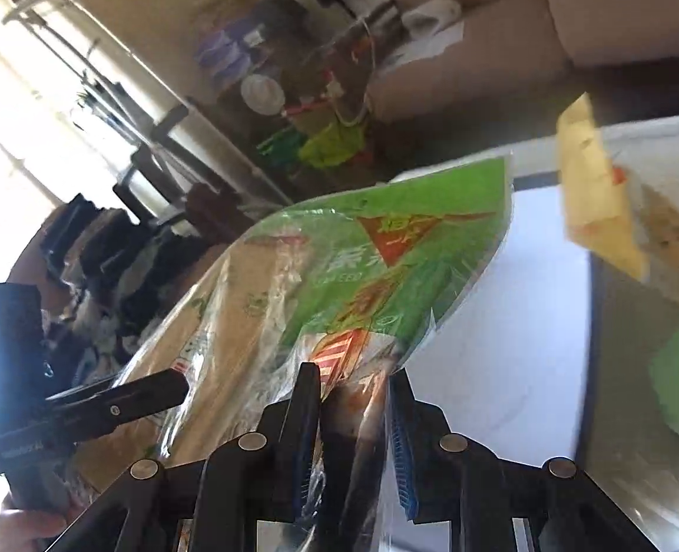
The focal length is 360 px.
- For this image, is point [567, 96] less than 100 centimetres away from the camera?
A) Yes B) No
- A
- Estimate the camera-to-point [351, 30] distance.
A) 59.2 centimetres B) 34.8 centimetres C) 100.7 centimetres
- C
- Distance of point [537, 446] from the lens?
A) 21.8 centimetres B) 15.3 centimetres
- A
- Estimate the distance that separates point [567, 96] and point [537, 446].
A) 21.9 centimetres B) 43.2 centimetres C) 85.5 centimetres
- C
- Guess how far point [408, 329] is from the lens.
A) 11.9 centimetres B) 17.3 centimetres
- A
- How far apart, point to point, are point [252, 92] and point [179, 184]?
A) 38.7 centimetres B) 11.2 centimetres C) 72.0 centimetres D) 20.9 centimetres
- C
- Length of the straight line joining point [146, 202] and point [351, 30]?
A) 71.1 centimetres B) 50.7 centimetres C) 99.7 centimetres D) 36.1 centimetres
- C
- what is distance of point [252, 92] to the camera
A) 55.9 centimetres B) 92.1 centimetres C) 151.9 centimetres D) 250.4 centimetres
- C
